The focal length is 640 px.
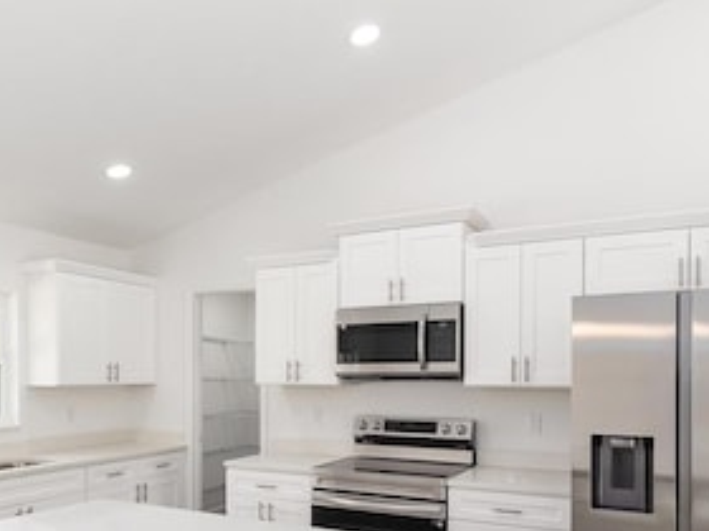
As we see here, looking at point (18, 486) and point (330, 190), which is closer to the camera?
point (18, 486)

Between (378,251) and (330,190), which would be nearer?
(378,251)

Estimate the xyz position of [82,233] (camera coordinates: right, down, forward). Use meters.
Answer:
(-2.10, -0.21, 4.87)

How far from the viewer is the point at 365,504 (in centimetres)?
327

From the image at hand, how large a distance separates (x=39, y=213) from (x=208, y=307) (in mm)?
1455

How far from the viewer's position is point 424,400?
4039 mm

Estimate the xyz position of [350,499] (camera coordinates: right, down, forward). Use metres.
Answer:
(-0.03, 1.30, 3.32)

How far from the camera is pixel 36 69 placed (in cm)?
299

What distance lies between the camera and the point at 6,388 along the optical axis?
13.8 ft

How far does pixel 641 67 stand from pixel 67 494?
13.9 feet

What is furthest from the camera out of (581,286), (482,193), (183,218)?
(183,218)

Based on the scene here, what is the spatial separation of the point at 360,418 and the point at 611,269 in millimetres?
1810

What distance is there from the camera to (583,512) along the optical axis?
2670mm

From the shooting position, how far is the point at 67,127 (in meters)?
3.48

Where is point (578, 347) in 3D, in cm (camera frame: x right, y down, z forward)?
(99, 39, 286)

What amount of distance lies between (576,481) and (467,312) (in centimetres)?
116

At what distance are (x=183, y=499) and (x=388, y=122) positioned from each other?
3187 mm

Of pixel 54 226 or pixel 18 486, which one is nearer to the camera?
pixel 18 486

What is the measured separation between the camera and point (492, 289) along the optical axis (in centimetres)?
355

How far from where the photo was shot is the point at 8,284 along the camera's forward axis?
14.1 feet

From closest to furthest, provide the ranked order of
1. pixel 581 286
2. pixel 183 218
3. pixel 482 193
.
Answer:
1. pixel 581 286
2. pixel 482 193
3. pixel 183 218

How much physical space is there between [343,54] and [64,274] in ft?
7.94

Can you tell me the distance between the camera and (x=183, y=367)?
4985 mm
